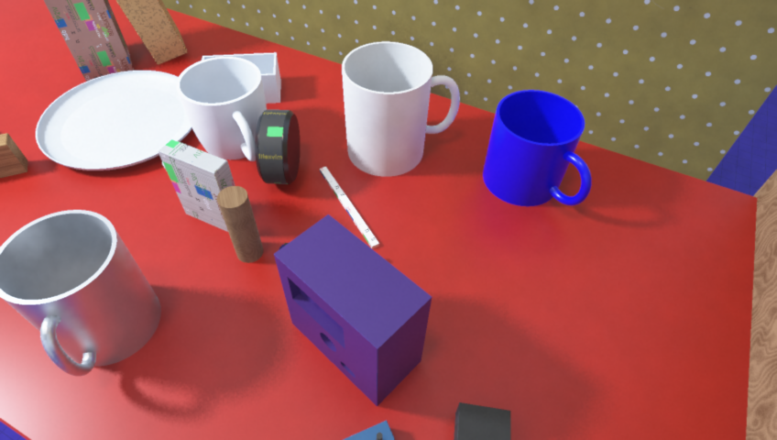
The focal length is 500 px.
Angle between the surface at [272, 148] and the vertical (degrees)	41 degrees
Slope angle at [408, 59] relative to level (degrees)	90 degrees
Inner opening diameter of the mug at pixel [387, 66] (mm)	95 mm
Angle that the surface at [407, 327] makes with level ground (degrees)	89 degrees
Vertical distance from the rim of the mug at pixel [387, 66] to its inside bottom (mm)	115 mm
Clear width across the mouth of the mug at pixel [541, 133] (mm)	89 mm
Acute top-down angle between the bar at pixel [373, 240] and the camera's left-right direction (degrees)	60 degrees
